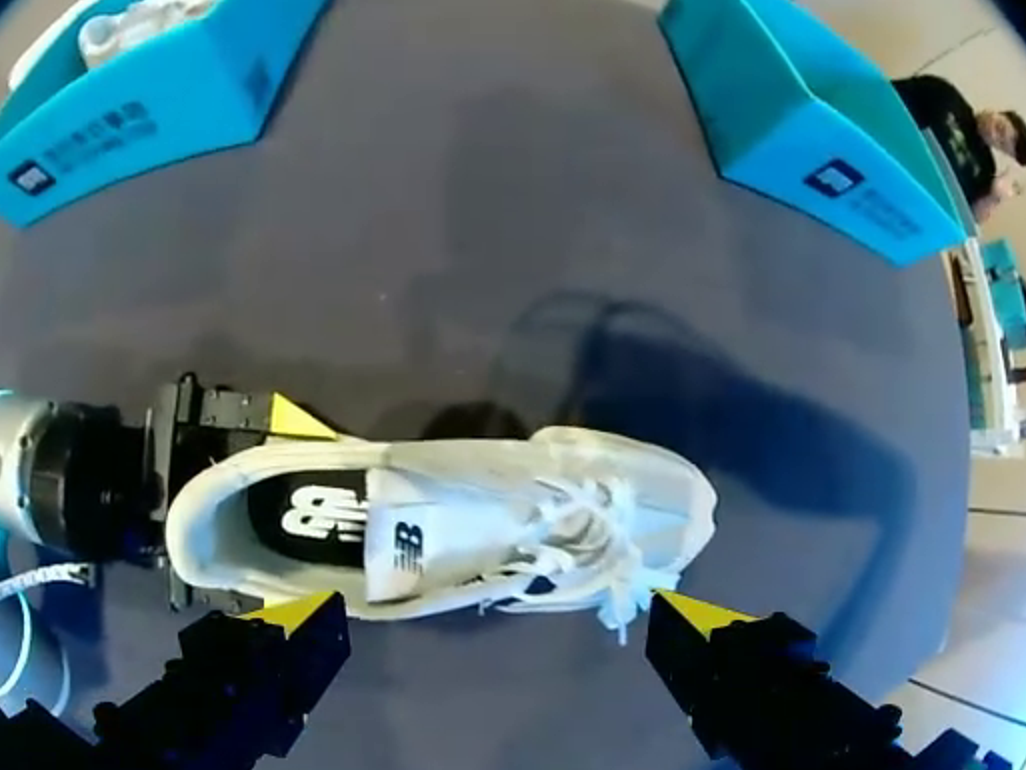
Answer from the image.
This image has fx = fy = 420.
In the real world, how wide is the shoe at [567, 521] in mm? 74 mm.
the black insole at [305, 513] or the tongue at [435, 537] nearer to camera The tongue.
